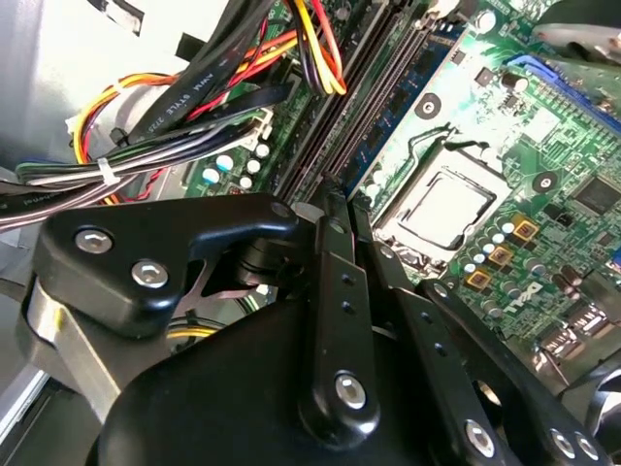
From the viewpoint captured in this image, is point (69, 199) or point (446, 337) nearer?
point (446, 337)

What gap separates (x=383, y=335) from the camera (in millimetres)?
92

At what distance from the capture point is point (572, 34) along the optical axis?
0.119 metres

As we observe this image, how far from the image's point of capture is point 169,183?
198 mm

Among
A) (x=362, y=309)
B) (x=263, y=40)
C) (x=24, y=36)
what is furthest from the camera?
(x=24, y=36)

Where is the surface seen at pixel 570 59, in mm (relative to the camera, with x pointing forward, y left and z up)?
(131, -90, 59)

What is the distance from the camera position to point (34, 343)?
76 millimetres

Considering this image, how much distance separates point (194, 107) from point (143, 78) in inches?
2.05

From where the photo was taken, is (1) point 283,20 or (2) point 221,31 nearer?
(2) point 221,31

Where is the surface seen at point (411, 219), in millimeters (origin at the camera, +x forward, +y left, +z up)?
(196, -52, 6)

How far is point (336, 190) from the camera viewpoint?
159mm

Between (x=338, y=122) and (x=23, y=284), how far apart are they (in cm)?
13.6

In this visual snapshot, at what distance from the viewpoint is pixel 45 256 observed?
67 mm

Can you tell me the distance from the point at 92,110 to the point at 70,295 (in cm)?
12.7

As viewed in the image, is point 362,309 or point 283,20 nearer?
point 362,309

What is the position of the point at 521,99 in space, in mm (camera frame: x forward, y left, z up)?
(170, -95, 59)

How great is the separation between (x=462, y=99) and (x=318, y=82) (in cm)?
9.2

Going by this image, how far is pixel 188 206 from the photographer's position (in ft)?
0.309

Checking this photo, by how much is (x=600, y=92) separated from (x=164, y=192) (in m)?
0.193

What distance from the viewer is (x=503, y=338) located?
239 mm

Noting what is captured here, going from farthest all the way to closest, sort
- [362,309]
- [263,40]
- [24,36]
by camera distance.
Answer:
[24,36] > [263,40] > [362,309]

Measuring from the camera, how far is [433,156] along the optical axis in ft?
0.593
